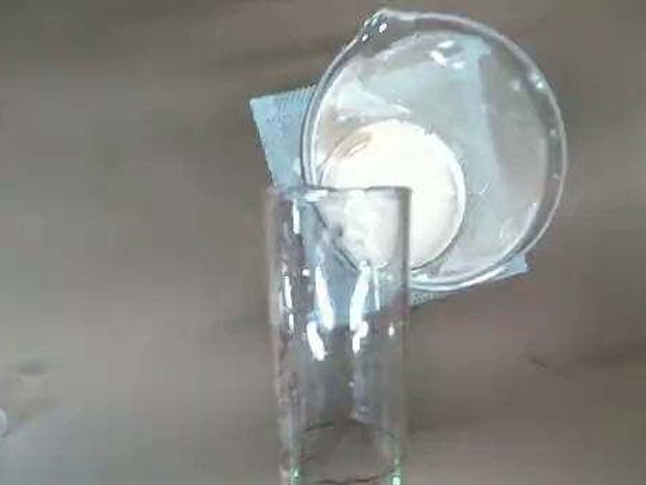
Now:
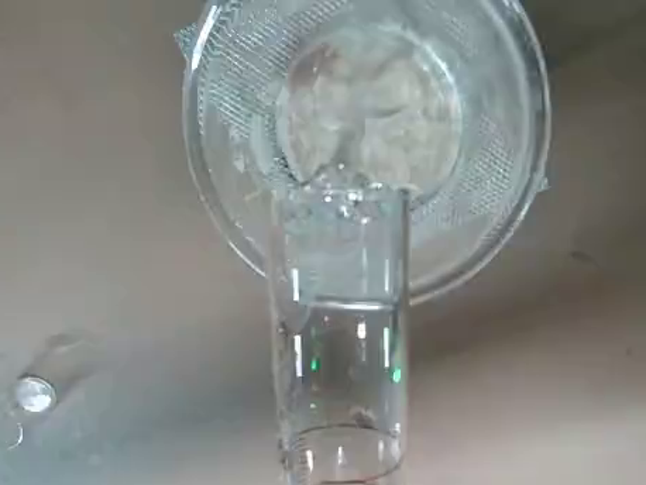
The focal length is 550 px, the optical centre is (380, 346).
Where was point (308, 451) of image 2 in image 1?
moved
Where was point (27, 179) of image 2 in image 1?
[50, 210]
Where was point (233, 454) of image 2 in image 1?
out of view
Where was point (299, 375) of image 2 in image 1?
moved
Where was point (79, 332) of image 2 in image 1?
[54, 362]
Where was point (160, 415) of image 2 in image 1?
[113, 462]
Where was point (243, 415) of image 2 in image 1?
[201, 473]
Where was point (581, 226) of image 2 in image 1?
[542, 335]
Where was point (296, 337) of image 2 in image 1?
moved
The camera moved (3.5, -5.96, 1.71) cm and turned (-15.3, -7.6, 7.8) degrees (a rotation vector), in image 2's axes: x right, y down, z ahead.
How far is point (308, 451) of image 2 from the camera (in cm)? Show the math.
In image 1: it moved, so can't triangulate
Estimated depth: about 12.8 cm
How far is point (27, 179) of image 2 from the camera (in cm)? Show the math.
In image 1: (50, 210)
Lens distortion: small
With the camera's turn undone = (50, 210) rotated by (15.3, 7.6, -7.8) degrees = (92, 101)
Disparity in y = 101 - 179 = -78 px
Pixels from centre = 101 - 346 = -245 px
Depth = (focal length * move down - pixels from centre * move ahead) / disparity = (550 * (-5.96) - (-245) * 1.71) / (-78) = (-3278 - (-418.95)) / (-78) = -2859.05 / (-78) = 36.7 cm
